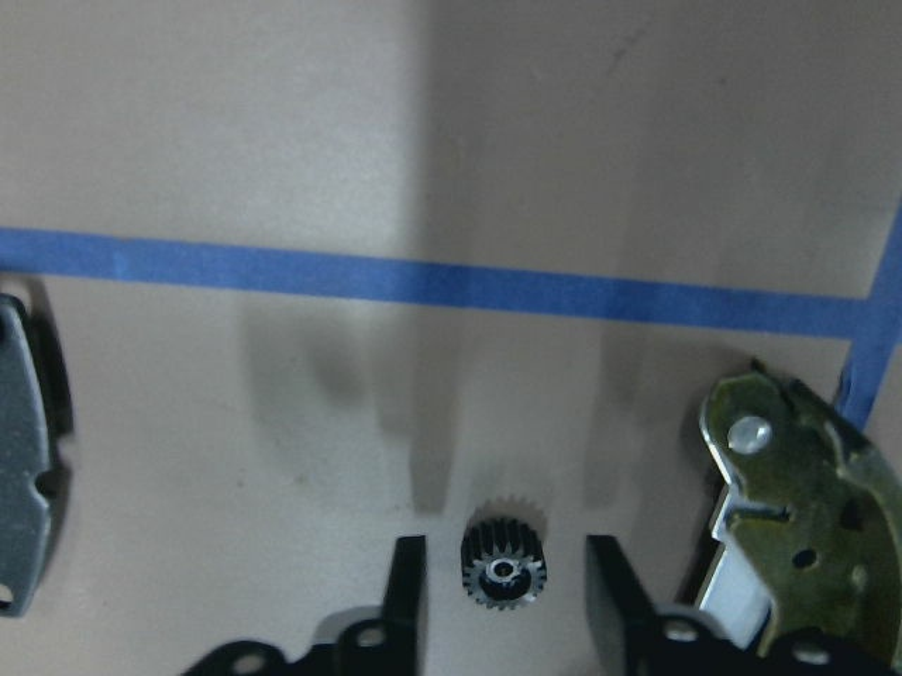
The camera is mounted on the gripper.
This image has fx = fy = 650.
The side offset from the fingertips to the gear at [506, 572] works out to 1 millimeter to the right.
